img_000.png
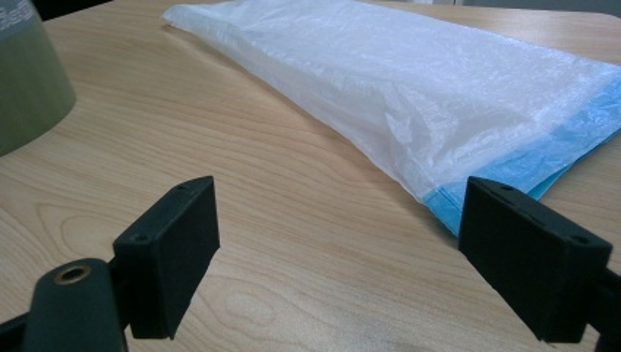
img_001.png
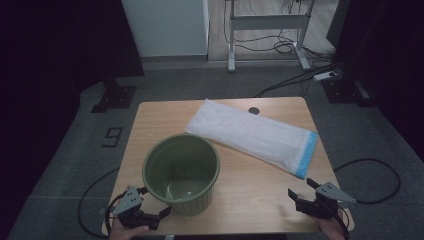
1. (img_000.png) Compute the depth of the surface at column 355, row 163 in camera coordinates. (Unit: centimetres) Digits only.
21.1
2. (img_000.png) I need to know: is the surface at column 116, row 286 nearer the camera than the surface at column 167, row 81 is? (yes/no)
yes
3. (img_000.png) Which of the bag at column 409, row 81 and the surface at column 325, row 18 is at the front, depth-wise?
bag at column 409, row 81
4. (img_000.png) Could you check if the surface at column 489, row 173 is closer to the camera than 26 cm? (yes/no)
yes
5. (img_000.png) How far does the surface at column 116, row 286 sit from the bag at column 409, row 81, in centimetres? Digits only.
27.7
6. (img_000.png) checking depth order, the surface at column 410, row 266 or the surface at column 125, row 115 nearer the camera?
surface at column 410, row 266
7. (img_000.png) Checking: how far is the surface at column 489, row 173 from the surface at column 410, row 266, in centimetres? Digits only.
8.1
